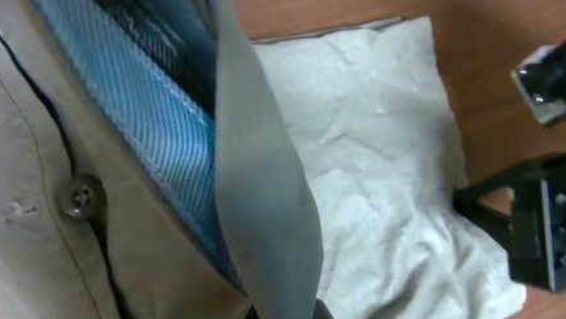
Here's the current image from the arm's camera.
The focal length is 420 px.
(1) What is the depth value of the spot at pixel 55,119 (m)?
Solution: 0.222 m
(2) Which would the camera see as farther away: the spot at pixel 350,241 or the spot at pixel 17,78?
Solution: The spot at pixel 350,241
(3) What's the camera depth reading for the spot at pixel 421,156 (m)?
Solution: 0.327 m
